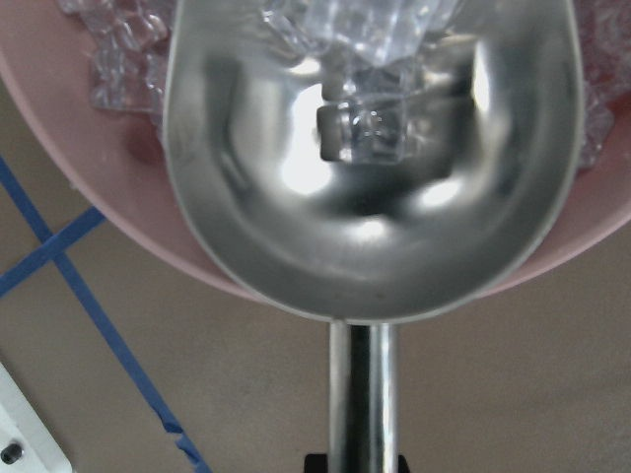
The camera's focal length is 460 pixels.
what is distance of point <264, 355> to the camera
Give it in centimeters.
It's roughly 23.8 cm from the lens.

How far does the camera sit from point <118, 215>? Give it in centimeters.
I'd say 14.2 cm.

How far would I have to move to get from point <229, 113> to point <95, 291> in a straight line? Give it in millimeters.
Looks like 172 mm.

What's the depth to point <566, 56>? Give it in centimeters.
11.0 cm from the camera.

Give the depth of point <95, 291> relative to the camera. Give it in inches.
Roughly 9.9 in.

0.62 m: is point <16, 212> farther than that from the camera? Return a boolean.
false

